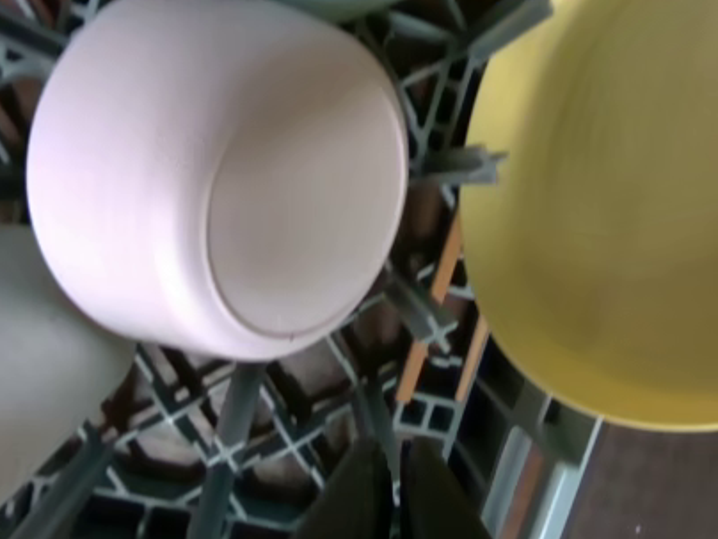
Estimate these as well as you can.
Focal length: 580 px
* **further back: the surface at x=310, y=258 or the surface at x=512, y=385:** surface at x=512, y=385
* **depth of the surface at x=594, y=308 (mm):** 179
* **the surface at x=208, y=394 depth (from camera) (mm):** 264
